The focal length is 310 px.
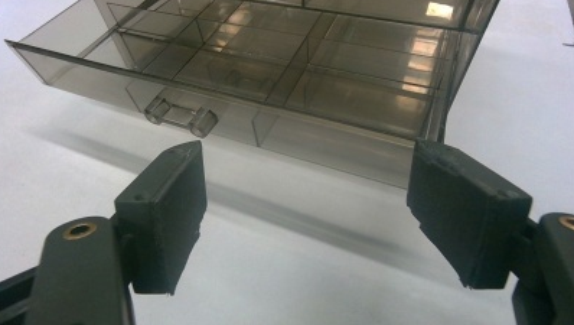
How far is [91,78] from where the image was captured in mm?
159

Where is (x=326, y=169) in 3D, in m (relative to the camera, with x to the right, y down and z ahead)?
(0.023, 0.004, 0.184)

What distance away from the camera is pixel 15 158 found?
7.83 inches

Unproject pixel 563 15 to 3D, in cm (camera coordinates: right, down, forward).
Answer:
(25.3, -13.5, 28.8)

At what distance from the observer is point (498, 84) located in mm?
227

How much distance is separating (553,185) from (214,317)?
0.19 meters

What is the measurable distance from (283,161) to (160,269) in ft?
0.40

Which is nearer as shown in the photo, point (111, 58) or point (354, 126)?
point (354, 126)

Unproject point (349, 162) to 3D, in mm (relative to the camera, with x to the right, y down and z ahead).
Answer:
(26, 0, 131)

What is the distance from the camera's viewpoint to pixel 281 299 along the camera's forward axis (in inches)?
5.46

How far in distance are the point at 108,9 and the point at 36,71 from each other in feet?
0.21

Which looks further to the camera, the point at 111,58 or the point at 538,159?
the point at 111,58

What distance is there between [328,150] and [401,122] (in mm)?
90

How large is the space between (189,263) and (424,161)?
117 mm

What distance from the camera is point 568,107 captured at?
0.685 ft

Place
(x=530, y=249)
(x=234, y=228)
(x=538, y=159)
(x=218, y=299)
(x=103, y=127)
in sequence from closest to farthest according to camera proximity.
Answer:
1. (x=530, y=249)
2. (x=218, y=299)
3. (x=234, y=228)
4. (x=538, y=159)
5. (x=103, y=127)

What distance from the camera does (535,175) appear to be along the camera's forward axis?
175mm

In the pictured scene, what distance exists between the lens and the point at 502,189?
0.233 ft

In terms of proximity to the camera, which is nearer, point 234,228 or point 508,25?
point 234,228

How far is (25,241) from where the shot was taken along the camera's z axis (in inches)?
6.35

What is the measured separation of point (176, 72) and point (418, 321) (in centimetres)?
21.5

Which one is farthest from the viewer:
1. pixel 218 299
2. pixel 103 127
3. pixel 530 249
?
pixel 103 127

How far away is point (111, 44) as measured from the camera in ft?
0.72
